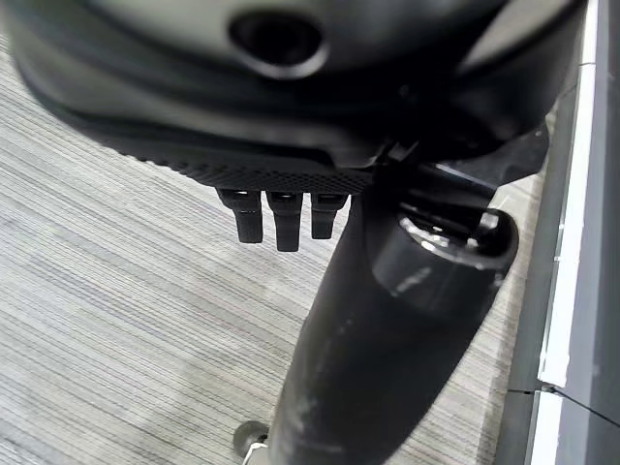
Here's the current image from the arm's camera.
Find out if pixel 129,332 is farther than 100 centimeters from the camera -> No
Find out if pixel 250,312 is farther than 140 centimeters from the camera -> No
Find out if pixel 568,386 is farther than 40 centimeters from the camera -> Yes
Find out if pixel 134,217 is farther than 20 centimeters from the camera -> Yes
Find out if pixel 16,312 is farther than 76 centimeters from the camera -> No
